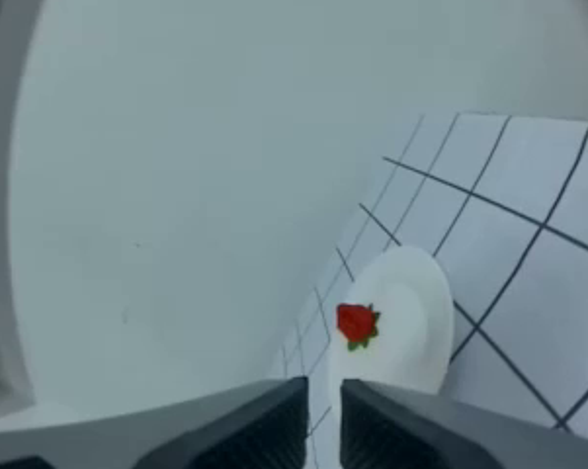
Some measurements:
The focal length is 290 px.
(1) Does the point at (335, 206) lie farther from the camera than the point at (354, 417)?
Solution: yes
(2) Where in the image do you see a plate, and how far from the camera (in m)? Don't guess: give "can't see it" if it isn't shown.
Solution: (407, 313), 0.216 meters
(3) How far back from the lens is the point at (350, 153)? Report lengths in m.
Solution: 0.404 meters
